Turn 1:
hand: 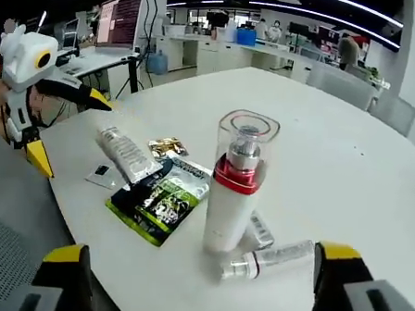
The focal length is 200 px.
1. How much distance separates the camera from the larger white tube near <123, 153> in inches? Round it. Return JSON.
{"answer_in": 13}
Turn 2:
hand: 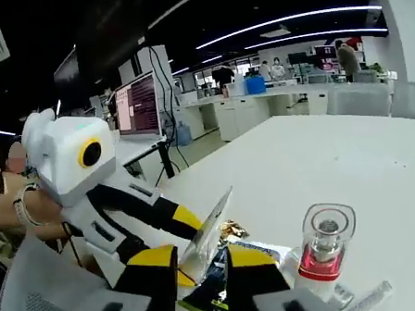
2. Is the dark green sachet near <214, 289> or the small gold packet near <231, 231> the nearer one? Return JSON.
{"answer": "dark green sachet"}
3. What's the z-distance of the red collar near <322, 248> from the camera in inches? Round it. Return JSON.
{"answer_in": 4}
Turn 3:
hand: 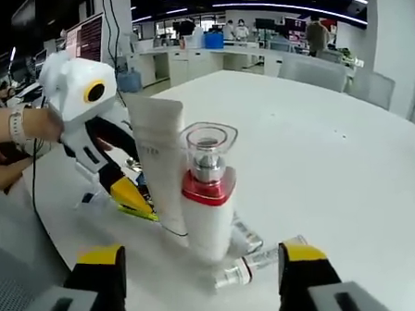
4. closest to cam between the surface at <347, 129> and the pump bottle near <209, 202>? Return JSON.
{"answer": "pump bottle near <209, 202>"}
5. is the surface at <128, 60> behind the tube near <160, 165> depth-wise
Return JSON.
{"answer": true}
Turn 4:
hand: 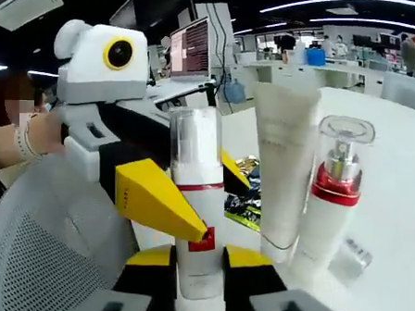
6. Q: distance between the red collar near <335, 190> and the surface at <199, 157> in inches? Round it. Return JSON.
{"answer_in": 4}
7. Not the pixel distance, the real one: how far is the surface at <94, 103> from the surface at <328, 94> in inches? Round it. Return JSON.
{"answer_in": 38}
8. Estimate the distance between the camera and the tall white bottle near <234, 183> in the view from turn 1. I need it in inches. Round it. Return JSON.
{"answer_in": 5}
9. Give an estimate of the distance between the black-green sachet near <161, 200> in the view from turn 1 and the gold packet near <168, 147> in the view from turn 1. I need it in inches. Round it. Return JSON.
{"answer_in": 5}
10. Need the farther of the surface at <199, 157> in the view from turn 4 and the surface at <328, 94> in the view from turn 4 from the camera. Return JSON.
{"answer": "surface at <328, 94> in the view from turn 4"}
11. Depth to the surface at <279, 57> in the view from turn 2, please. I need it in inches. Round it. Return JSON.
{"answer_in": 194}
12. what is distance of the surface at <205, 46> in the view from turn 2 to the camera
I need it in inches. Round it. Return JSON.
{"answer_in": 200}
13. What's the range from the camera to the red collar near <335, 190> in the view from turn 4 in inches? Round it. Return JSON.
{"answer_in": 4}
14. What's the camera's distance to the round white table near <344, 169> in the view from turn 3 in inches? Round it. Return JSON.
{"answer_in": 13}
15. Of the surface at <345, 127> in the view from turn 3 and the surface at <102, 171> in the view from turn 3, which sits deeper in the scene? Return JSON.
{"answer": "surface at <345, 127> in the view from turn 3"}
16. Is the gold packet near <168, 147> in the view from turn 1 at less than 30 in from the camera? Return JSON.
{"answer": true}
